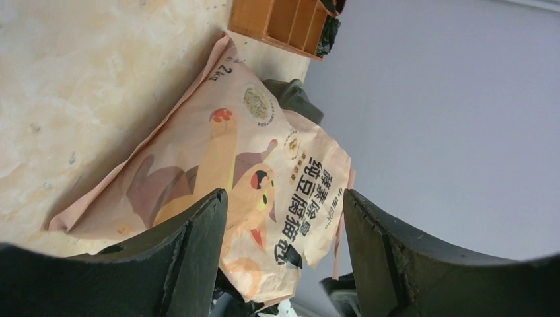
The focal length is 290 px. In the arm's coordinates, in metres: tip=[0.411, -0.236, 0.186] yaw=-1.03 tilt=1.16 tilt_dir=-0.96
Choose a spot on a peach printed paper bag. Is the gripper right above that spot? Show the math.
Peach printed paper bag: at (238, 145)
Where the gripper would land: (59, 114)
Error right in the image ~ 0.092 m
Error up in the image ~ -0.080 m
Image right, in the arm's axes = (cos(yaw), sin(yaw)) = (cos(-1.03), sin(-1.03)) = (0.515, -0.857)
Image up, in the arm's axes = (-sin(yaw), cos(yaw)) = (0.857, 0.515)
Move = error right * image right + error up * image up = 0.092 * (0.515, -0.857) + (-0.080) * (0.857, 0.515) = (-0.021, -0.120) m
Goal = tip + move = (0.411, -0.236) + (-0.021, -0.120) = (0.390, -0.356) m
Length of the move = sqrt((-0.021)**2 + (-0.120)**2) = 0.122 m
Lined up (within 0.02 m)? 0.122 >= 0.02, so no
